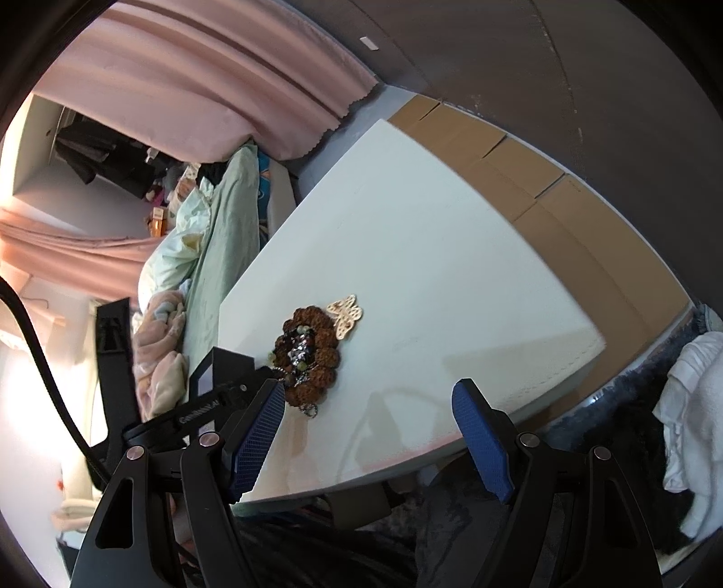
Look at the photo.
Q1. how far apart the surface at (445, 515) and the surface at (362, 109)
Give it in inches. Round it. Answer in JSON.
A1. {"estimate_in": 72}

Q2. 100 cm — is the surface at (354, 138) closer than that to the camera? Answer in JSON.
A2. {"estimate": false}

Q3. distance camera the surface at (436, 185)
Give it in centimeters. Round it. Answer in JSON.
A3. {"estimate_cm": 21}

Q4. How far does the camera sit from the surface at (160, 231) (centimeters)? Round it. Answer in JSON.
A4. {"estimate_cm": 152}

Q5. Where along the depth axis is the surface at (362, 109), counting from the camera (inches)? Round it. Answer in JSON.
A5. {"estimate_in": 54}

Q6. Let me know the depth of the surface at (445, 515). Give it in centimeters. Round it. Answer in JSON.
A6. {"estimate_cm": 20}

